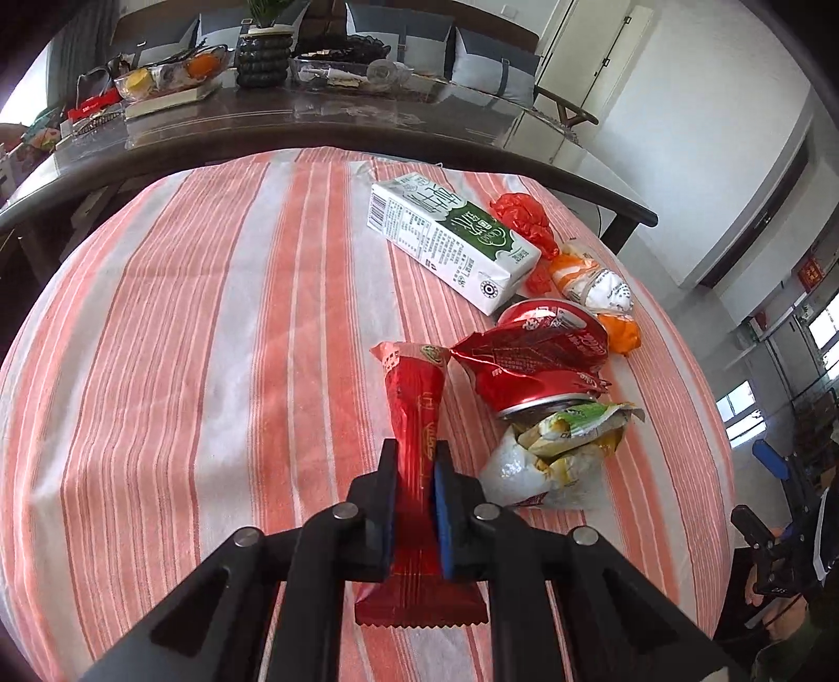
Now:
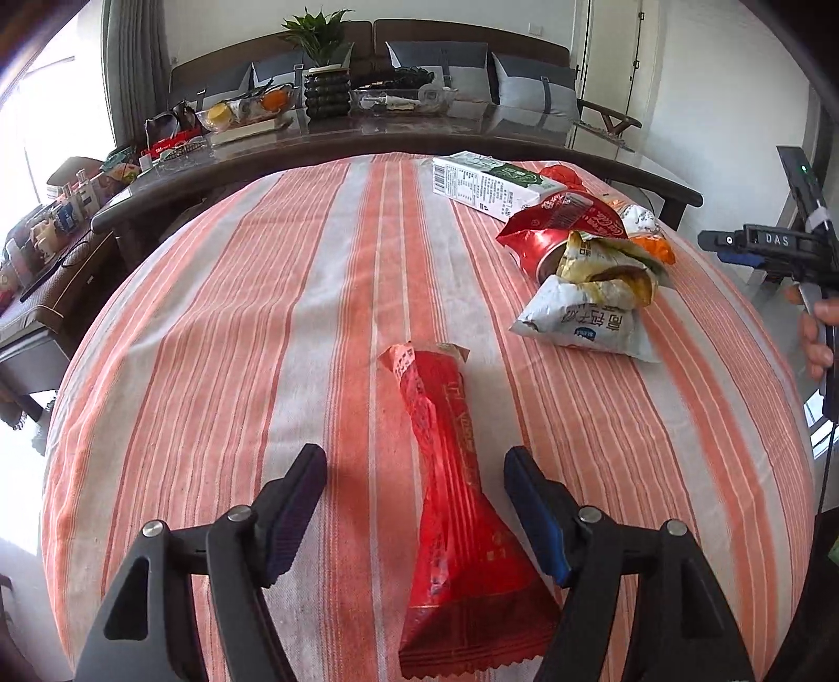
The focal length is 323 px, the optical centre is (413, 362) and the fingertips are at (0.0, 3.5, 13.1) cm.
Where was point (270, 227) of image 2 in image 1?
[159, 283]
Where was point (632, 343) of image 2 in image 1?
[587, 499]
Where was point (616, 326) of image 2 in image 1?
[573, 483]
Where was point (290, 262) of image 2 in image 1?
[182, 358]
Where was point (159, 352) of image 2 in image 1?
[62, 505]
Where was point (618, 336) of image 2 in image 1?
[573, 492]
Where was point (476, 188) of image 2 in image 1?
[425, 240]
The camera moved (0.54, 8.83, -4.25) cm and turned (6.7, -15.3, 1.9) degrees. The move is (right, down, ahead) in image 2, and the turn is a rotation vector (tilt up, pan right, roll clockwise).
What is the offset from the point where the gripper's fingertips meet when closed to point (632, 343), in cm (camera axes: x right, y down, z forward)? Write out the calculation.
Match in image 1: (587, 499)
Lens distortion: too large to triangulate
Depth by eye ≈ 14.7 cm
Right of the camera ≈ 12.0 cm
Down from the camera ≈ -1.0 cm
From the fingertips = (right, down, depth) − fingertips = (12.0, -1.0, 14.7) − (0.0, 3.5, 13.1) = (12.0, -4.5, 1.6) cm
Between the fingers? no
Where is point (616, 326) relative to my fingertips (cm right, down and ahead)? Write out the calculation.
Match in image 1: (573, 483)
Lens distortion: too large to triangulate
Depth by eye ≈ 14.4 cm
Right of the camera ≈ 10.6 cm
Down from the camera ≈ -1.9 cm
From the fingertips = (right, down, depth) − fingertips = (10.6, -1.9, 14.4) − (0.0, 3.5, 13.1) = (10.6, -5.4, 1.3) cm
Between the fingers? no
